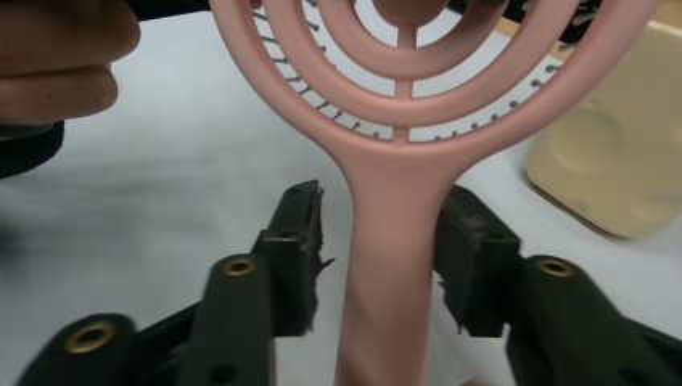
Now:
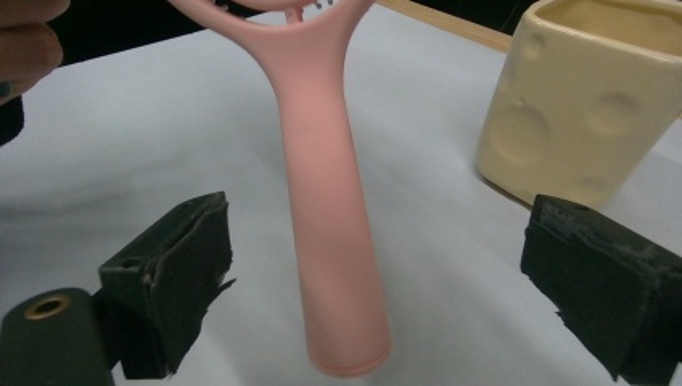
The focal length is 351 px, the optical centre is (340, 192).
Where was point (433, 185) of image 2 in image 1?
[477, 186]
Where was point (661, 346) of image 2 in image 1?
on the gripper
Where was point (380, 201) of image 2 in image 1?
hidden
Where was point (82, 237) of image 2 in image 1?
[108, 203]
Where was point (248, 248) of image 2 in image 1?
hidden
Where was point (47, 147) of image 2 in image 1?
hidden
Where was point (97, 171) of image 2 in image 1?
[125, 136]
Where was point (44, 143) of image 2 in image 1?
hidden
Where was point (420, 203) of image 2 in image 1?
hidden
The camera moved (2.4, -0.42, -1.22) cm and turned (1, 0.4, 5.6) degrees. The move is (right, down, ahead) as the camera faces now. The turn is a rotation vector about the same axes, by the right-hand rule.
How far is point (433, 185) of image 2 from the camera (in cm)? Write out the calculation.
In image 1: (477, 186)
Lens distortion: small
With the camera's turn undone = (477, 186) rotated by (-1, -0.4, -5.6) degrees = (473, 179)
Parallax in x = 473 − 433 = 40 px
Pixels from centre = 473 − 340 = 133 px
Depth = (focal length × move right − pixels from centre × move ahead) / parallax = (351 × 2.4 − 133 × (-1.22)) / 40 = (842.4 − (-162.26)) / 40 = 1004.66 / 40 = 25.1 cm
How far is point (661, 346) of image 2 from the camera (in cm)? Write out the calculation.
In image 1: it moves with the camera, so can't triangulate
Estimated depth ≈ 6.2 cm
